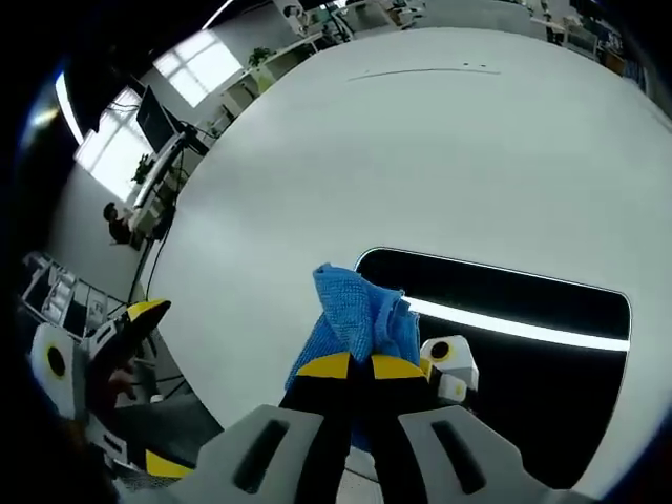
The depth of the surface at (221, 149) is 463 mm.
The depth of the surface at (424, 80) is 254 mm.
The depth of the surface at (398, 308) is 115 mm.
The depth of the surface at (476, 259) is 131 mm.
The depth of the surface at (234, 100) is 3113 mm.
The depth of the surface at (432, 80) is 249 mm.
